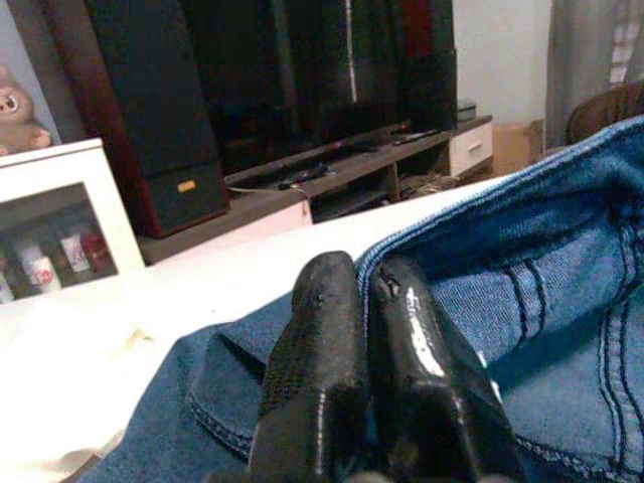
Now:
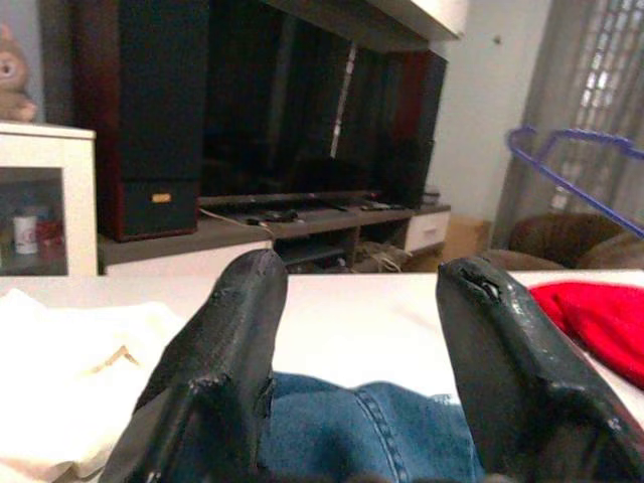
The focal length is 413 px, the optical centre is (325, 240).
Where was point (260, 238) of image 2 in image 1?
[294, 201]
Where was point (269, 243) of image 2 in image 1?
[305, 203]
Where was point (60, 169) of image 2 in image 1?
[82, 183]
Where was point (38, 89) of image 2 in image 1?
[48, 114]
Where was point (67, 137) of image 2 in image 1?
[78, 150]
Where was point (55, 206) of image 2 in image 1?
[90, 220]
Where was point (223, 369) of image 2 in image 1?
on the gripper
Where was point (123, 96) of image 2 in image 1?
[118, 96]
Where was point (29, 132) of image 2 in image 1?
[42, 155]
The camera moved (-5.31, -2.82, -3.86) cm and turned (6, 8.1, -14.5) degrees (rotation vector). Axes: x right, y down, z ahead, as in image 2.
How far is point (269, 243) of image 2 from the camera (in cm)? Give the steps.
Same point in image 1: (305, 203)
Lens distortion: small
Without the rotation = (305, 203) rotated by (-6, -8.1, 14.5) degrees = (251, 234)
Shift in x = 251 - 269 = -18 px
Pixels from centre = 251 - 325 = -74 px
Depth = (focal length × move right - pixels from centre × move ahead) / shift = (413 × (-5.31) - (-74) × (-3.86)) / (-18) = (-2193.03 - 285.64) / (-18) = -2478.67 / (-18) = 137.7 cm
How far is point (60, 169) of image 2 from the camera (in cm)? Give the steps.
Same point in image 1: (82, 183)
Lens distortion: small
Without the rotation = (82, 183) rotated by (-6, -8.1, 14.5) degrees = (21, 152)
Shift in x = 21 - 60 = -39 px
Pixels from centre = 21 - 325 = -304 px
Depth = (focal length × move right - pixels from centre × move ahead) / shift = (413 × (-5.31) - (-304) × (-3.86)) / (-39) = (-2193.03 - 1173.44) / (-39) = -3366.47 / (-39) = 86.3 cm
